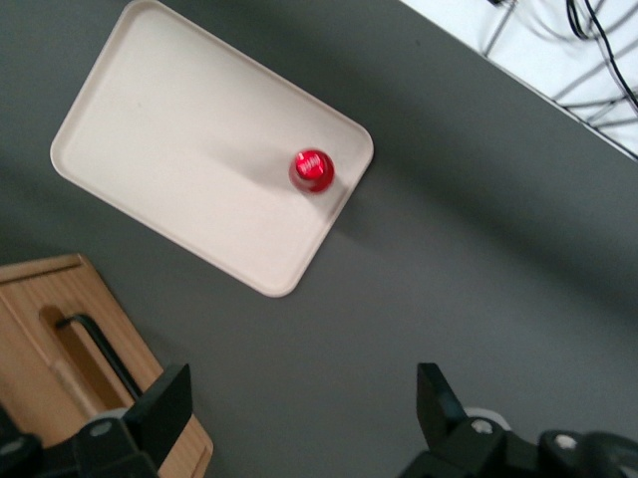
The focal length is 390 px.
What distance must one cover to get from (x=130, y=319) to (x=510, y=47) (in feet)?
2.19

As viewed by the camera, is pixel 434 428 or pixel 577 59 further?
pixel 577 59

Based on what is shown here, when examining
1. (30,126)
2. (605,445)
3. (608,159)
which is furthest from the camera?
(608,159)

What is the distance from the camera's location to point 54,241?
53.6 cm

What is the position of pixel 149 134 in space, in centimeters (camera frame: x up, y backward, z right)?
(14.4, -52.5, -24.0)

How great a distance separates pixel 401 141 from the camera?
0.54 m

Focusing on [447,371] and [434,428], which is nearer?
[434,428]

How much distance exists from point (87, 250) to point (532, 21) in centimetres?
70.9

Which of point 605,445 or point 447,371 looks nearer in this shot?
point 605,445

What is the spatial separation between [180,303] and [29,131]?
0.31 meters

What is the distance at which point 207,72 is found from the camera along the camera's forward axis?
52.2cm

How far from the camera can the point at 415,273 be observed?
559 mm

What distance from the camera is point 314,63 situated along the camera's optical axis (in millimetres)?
528

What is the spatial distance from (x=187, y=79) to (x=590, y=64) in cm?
56.9

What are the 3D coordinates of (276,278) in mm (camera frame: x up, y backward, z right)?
(-56, -550, -67)

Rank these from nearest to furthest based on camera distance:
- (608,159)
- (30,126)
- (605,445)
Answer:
(605,445)
(30,126)
(608,159)

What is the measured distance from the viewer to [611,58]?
0.55 metres

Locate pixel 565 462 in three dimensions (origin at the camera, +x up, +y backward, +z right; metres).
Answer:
(-0.048, -0.082, 0.052)

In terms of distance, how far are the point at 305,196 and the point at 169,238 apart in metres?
0.20

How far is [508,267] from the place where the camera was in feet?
1.85

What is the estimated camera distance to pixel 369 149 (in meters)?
0.54

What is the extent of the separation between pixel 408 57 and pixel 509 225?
0.28 m

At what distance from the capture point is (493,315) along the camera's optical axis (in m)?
0.57
